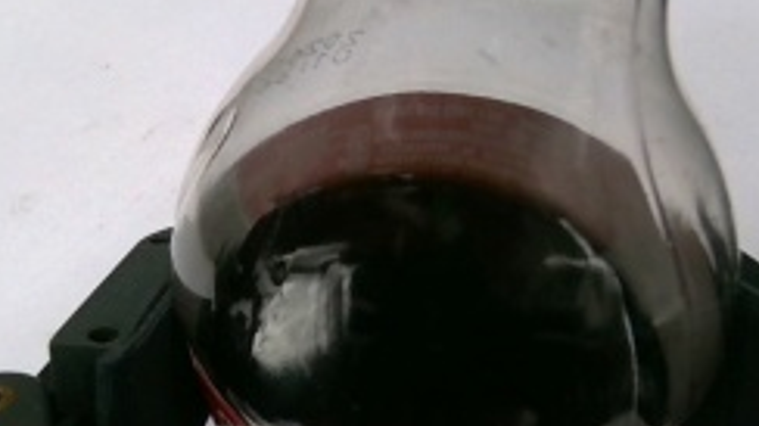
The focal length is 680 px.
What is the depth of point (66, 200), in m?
0.26
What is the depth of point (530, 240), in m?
0.07
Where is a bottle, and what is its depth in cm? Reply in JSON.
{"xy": [455, 244], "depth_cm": 6.7}
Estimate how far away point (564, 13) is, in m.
0.06
